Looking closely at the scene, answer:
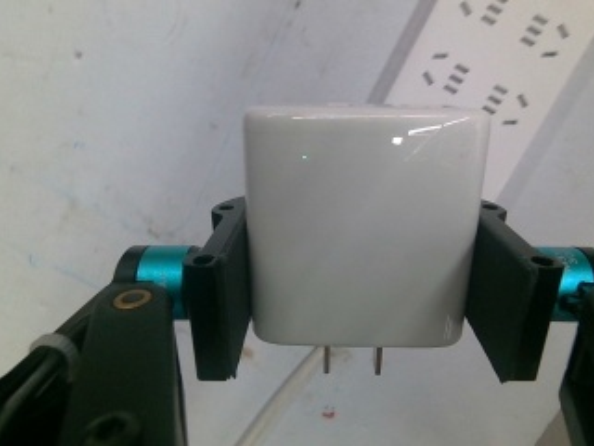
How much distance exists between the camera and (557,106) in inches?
9.74

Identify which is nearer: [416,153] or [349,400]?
[416,153]

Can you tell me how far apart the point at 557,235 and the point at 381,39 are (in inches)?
6.79

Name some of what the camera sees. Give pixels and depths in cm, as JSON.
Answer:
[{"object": "power strip", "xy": [498, 64], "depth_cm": 22.1}, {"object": "white plug adapter", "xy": [366, 223], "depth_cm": 8.5}]

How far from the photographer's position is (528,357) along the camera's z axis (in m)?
0.074

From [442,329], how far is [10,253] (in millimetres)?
319

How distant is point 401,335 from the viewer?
0.306 ft

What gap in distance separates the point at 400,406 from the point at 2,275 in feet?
1.002

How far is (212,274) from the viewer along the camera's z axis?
75 millimetres

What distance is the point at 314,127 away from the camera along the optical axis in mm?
81

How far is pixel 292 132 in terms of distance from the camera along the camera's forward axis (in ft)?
0.270

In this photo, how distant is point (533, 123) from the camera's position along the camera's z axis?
0.222 m

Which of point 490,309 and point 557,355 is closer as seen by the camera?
point 490,309

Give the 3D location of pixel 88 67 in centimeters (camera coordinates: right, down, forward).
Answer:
(-13.9, -10.3, 27.4)

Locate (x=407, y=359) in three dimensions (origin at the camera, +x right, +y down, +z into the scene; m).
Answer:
(0.079, 0.097, 0.282)

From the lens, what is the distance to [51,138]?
11.18 inches

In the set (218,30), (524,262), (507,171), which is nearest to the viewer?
(524,262)

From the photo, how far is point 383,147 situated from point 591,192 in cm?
24.3
